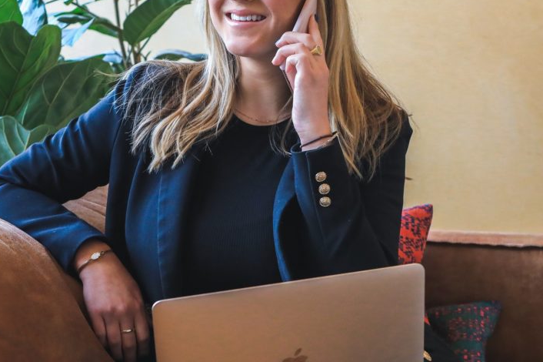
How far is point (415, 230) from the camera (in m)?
1.817
